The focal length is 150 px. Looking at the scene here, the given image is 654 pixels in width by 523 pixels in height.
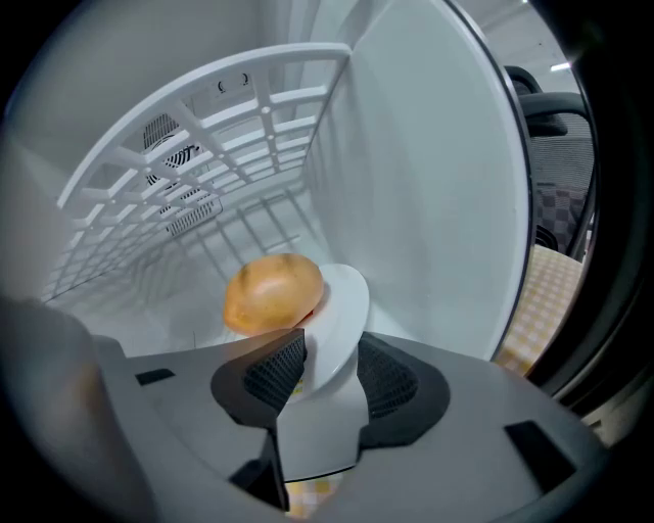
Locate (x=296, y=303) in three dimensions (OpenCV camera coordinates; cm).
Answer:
(-2.5, 3.7, 12.1)

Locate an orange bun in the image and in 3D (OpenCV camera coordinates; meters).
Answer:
(272, 291), at (-0.040, 0.024, 0.106)

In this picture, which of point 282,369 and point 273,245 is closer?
point 282,369

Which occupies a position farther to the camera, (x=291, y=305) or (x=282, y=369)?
(x=291, y=305)

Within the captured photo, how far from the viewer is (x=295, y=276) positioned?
0.126 m

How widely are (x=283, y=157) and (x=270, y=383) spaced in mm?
186

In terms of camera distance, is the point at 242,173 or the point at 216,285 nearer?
the point at 242,173

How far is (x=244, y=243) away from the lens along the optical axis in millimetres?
200

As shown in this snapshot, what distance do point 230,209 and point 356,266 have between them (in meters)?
0.181

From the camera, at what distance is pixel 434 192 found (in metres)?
0.043

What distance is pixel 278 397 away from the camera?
0.225 ft

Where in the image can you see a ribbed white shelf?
(204, 123)

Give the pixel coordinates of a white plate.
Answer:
(341,306)

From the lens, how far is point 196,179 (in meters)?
0.093

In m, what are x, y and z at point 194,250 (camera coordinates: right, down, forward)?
(-0.195, -0.011, 0.184)

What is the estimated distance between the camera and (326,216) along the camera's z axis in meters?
0.168

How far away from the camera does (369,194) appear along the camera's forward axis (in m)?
0.078

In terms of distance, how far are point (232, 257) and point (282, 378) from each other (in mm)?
180

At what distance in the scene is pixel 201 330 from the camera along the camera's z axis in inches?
7.81

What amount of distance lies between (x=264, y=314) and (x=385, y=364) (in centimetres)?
8.8
